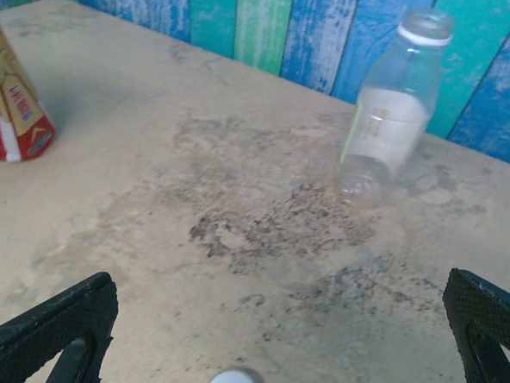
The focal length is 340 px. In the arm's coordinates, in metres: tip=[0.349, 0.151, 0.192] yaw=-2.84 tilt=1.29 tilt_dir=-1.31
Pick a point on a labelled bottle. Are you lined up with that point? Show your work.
Labelled bottle: at (399, 93)
Spot straight below the gripper: below the picture
Gap right in the picture: about 0.106 m
Gap up in the picture: about 0.205 m
Picture right, in the arm's axes = (cos(yaw), sin(yaw)) = (cos(-2.84), sin(-2.84)) = (-0.955, -0.297)
Picture up, in the arm's axes = (-sin(yaw), cos(yaw)) = (0.297, -0.955)
Move = gap right * picture right + gap up * picture up = 0.106 * (-0.955, -0.297) + 0.205 * (0.297, -0.955) = (-0.040, -0.227) m
Target = tip + move = (0.349, 0.151) + (-0.040, -0.227) = (0.309, -0.076) m
Length of the move = sqrt((-0.040)^2 + (-0.227)^2) = 0.230 m
Lined up (within 0.02 m)? 0.230 >= 0.02, so no
